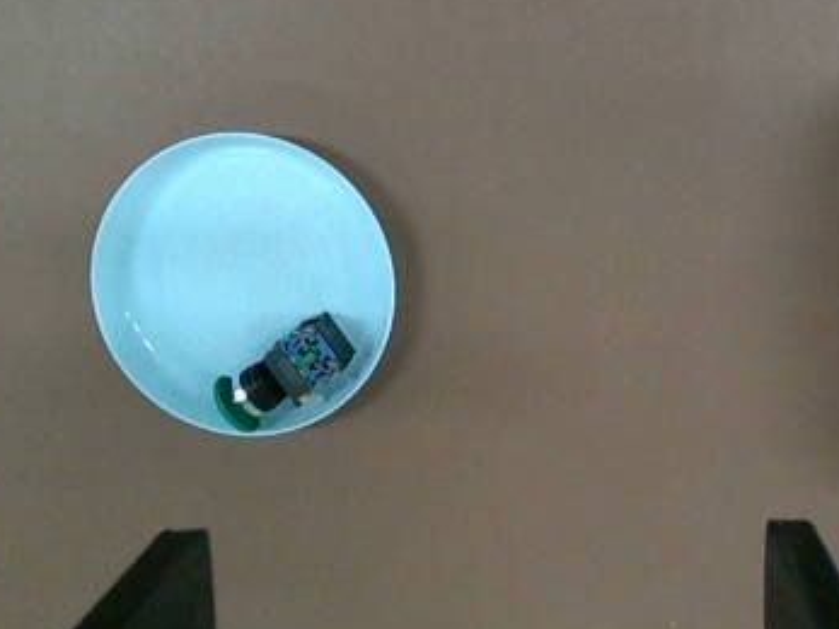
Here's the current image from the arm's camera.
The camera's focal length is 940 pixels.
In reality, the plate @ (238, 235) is 18 cm wide.
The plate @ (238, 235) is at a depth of 57 cm.
